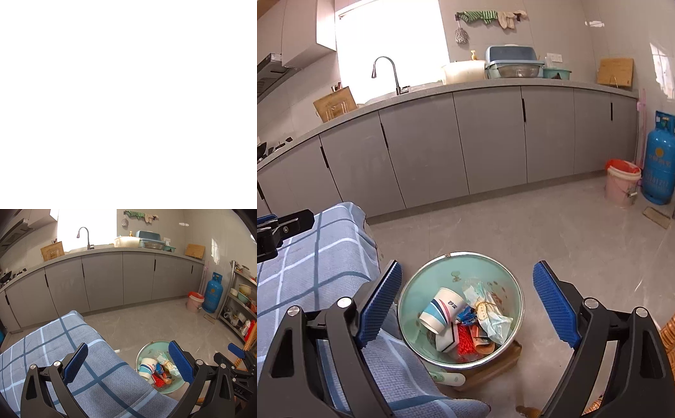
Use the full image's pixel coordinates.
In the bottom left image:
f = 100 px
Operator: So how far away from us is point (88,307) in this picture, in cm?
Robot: It's 113.1 centimeters away.
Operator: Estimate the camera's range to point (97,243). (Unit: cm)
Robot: Estimated at 117.3 centimeters.
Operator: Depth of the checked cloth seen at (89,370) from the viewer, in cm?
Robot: The depth is 20.4 centimeters.
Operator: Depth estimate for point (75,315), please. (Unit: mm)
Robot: It's 408 millimeters away.
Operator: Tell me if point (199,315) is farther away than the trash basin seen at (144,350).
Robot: yes
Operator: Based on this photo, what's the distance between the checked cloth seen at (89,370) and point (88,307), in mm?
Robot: Around 1021 millimeters, point to point.
